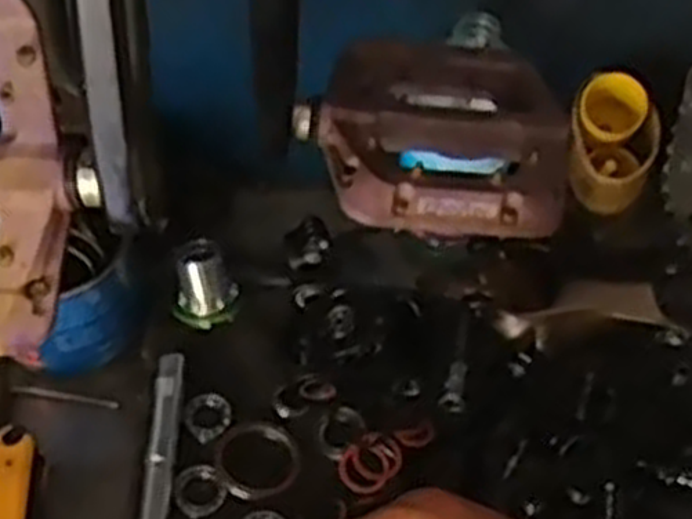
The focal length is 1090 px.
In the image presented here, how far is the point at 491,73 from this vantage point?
475mm

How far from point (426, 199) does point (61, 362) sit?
0.329 metres

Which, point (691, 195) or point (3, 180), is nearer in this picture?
point (3, 180)

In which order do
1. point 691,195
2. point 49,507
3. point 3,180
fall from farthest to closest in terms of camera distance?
point 691,195, point 49,507, point 3,180

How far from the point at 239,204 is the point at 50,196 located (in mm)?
434

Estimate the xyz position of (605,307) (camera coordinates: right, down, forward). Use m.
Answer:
(0.158, 0.029, 0.658)

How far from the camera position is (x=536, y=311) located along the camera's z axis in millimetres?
688

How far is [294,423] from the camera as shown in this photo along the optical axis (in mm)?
651

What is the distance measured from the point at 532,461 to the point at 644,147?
0.718ft

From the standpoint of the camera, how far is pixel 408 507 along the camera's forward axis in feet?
1.045

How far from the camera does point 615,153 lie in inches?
27.63

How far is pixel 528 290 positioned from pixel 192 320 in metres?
0.214

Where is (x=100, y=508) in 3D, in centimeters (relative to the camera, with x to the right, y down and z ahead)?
(-14.1, 14.3, 61.7)

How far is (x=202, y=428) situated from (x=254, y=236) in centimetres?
14.0

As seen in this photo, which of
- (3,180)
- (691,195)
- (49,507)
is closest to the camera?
(3,180)

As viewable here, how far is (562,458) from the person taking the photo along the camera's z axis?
62.0cm

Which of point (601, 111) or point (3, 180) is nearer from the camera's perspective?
point (3, 180)

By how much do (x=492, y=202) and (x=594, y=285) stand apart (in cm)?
27.6

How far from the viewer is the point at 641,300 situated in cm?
65.7

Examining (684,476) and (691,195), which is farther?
(691,195)

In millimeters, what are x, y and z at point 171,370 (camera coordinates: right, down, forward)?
(-105, 67, 654)

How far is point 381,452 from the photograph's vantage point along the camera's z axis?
634 millimetres

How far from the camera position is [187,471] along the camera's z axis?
0.625 metres
